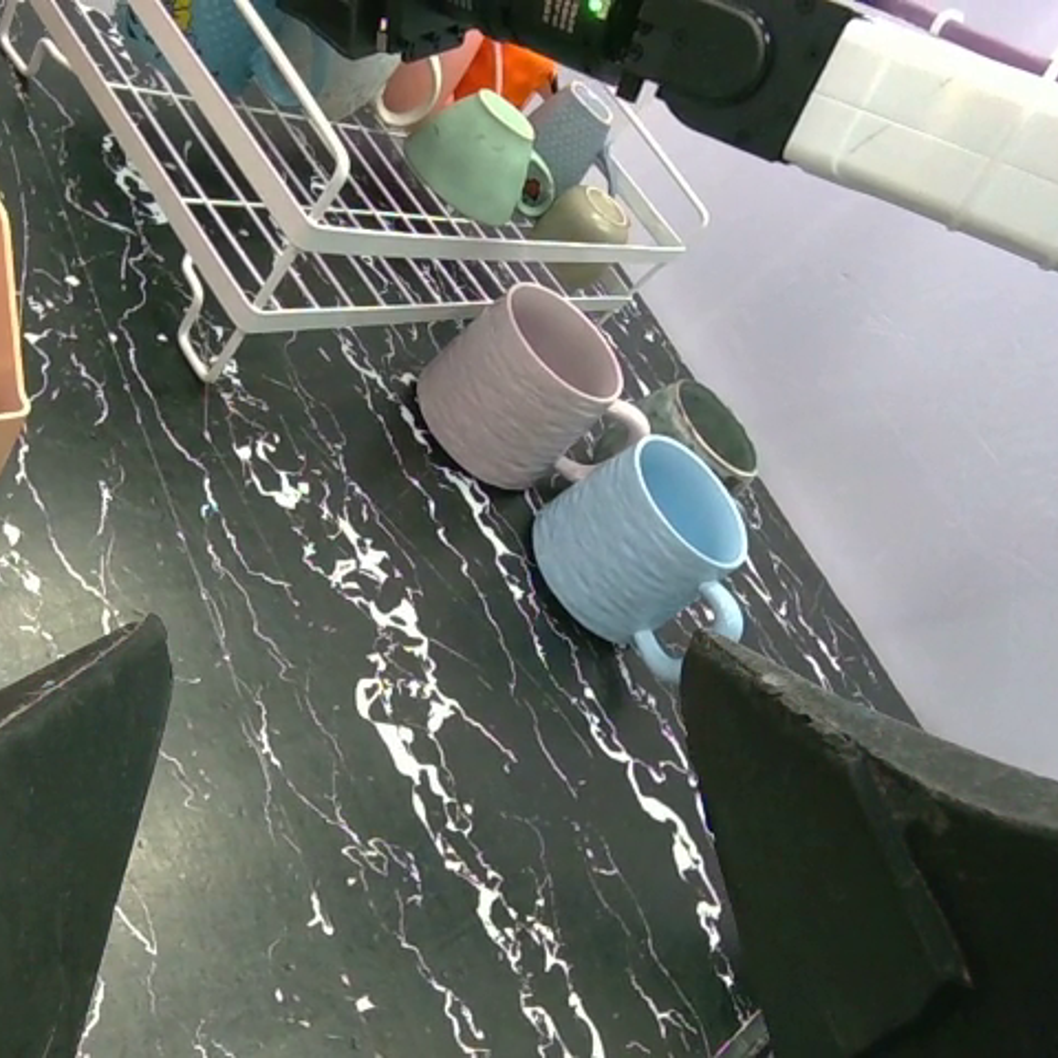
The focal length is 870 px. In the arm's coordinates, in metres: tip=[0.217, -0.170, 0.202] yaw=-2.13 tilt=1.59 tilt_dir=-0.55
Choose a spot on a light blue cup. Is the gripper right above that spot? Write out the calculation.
Light blue cup: pixel (640, 541)
Where the gripper would land: (62, 928)
Offset right in the image ≈ 0.224 m
Offset up in the image ≈ 0.223 m
Image right, in the arm's axes = (cos(yaw), sin(yaw)) = (cos(-2.13), sin(-2.13)) = (-0.531, -0.848)
Image up, in the arm's axes = (-sin(yaw), cos(yaw)) = (0.848, -0.531)
Move = offset right * image right + offset up * image up = 0.224 * (-0.531, -0.848) + 0.223 * (0.848, -0.531) = (0.070, -0.308) m
New position = tip + move = (0.217, -0.170) + (0.070, -0.308) = (0.287, -0.478) m
Distance to move = sqrt(0.070^2 + (-0.308)^2) = 0.316 m
Lined up (within 0.02 m)? 0.316 >= 0.02, so no
